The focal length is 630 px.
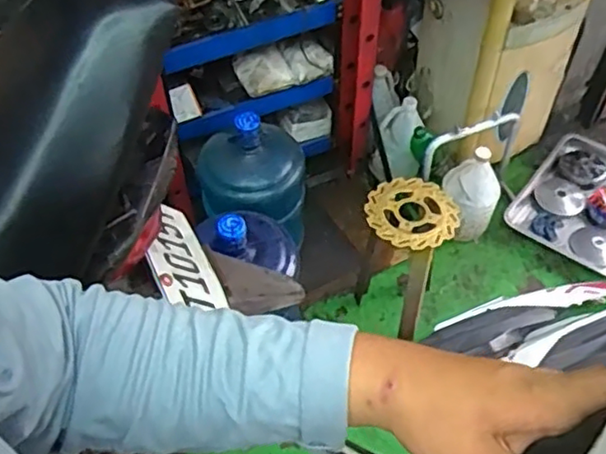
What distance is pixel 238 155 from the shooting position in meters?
1.475

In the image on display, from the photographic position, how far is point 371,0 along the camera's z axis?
1.490 m

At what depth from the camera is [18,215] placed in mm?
563

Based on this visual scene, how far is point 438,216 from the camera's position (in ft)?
4.408

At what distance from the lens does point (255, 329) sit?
388 mm

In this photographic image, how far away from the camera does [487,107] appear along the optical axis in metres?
1.826

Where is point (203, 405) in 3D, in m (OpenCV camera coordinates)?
(-0.059, 0.106, 0.372)

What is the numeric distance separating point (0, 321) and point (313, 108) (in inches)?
63.50

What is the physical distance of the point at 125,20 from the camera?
54.1cm

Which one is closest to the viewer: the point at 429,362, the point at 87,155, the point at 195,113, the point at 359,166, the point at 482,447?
the point at 482,447

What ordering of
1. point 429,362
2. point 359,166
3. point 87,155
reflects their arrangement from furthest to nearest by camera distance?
point 359,166
point 87,155
point 429,362

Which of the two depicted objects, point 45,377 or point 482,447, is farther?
point 45,377

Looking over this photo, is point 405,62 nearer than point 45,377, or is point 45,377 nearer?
point 45,377

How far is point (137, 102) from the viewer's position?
0.556 m

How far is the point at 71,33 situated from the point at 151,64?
9.02 inches

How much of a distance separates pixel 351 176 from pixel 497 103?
461 mm

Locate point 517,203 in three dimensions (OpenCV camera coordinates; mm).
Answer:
(617, -68, 1856)

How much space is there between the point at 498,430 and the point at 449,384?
32 millimetres

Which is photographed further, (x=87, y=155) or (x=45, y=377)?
(x=87, y=155)

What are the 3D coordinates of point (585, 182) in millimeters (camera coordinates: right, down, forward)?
(839, -131, 1929)

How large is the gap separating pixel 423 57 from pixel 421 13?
0.125 meters

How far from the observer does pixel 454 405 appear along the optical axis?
0.325 metres

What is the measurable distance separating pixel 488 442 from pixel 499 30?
1.510 m
